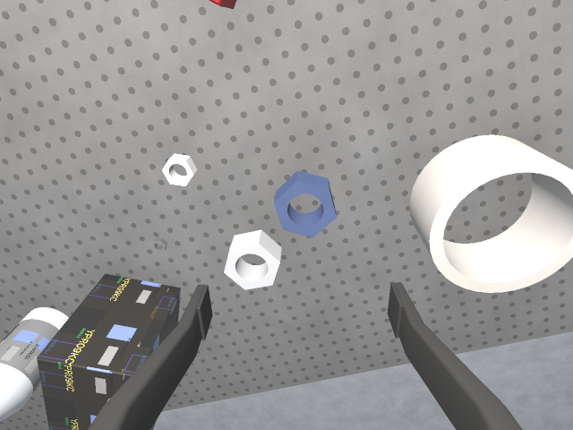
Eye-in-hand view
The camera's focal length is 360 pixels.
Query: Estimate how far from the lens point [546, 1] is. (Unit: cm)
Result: Roughly 20.4 cm
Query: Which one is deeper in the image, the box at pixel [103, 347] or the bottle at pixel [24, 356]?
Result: The bottle
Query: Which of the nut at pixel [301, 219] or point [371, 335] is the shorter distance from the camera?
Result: The nut at pixel [301, 219]
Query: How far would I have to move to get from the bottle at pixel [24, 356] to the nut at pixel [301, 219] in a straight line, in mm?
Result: Roughly 244 mm
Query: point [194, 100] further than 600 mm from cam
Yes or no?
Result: No
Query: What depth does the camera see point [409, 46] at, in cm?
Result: Roughly 21.8 cm
